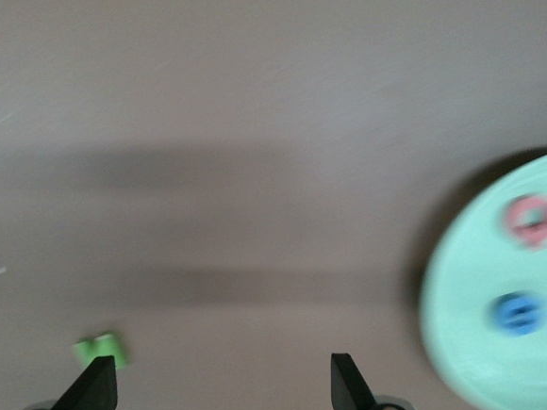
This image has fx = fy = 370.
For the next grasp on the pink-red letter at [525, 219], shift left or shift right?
right
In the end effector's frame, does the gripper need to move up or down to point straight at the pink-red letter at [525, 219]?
up
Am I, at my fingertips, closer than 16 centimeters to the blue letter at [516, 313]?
nope
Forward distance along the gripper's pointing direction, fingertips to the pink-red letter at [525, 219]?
88 millimeters
